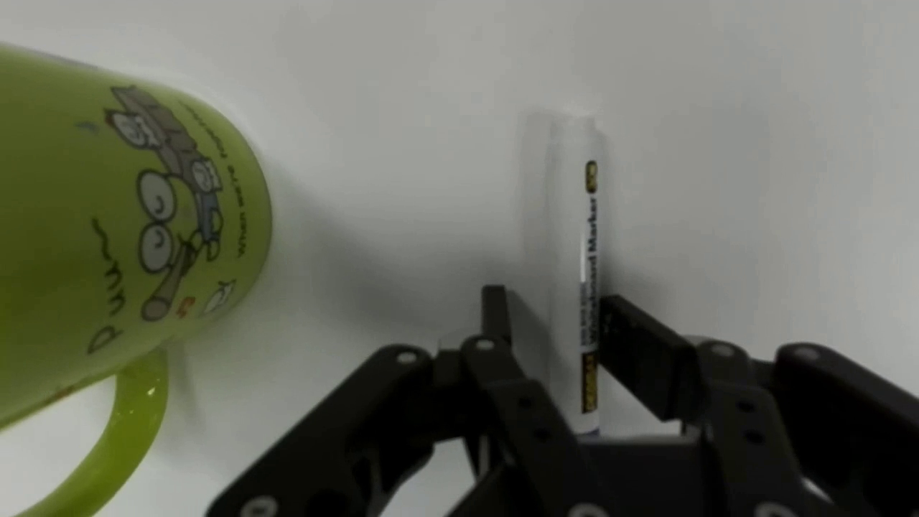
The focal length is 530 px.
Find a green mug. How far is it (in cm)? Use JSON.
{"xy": [135, 209], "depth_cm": 11.0}
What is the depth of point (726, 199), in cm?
15.9
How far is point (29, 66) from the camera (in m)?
0.102
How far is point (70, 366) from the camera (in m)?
0.103
